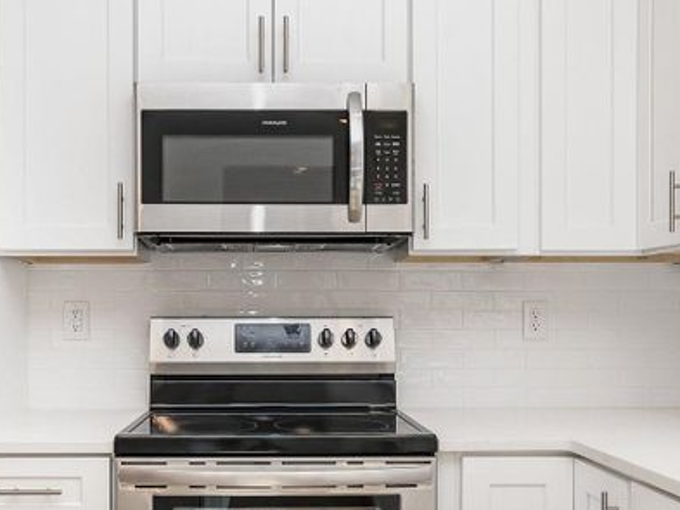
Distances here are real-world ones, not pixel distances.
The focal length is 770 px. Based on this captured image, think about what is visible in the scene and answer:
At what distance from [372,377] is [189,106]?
3.16ft

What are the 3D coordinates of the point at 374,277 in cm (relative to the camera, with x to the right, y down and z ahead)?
(11, 8, 248)

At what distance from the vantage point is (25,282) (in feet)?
7.83

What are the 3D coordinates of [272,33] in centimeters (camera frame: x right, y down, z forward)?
(-19, -61, 220)

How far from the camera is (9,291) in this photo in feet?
7.34

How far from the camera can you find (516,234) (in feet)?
7.38

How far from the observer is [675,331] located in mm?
2604

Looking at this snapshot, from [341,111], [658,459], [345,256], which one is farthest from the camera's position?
[345,256]

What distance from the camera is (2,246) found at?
211 cm

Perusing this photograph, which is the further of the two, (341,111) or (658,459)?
(341,111)

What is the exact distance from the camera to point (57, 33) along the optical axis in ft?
7.05

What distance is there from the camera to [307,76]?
2.20 metres

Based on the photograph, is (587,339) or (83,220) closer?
(83,220)

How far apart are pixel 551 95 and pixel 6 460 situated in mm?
1772

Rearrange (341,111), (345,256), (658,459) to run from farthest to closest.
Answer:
(345,256) → (341,111) → (658,459)

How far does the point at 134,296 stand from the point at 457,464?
1149 millimetres

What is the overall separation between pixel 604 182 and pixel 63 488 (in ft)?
5.57

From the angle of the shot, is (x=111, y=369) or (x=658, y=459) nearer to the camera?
(x=658, y=459)

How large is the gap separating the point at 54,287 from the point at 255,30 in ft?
3.33

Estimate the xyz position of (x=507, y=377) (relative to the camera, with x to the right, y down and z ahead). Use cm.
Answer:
(54, 41, 252)

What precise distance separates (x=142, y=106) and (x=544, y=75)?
1.13 meters

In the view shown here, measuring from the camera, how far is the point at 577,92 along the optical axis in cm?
230

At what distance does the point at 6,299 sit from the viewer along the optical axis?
2206 mm
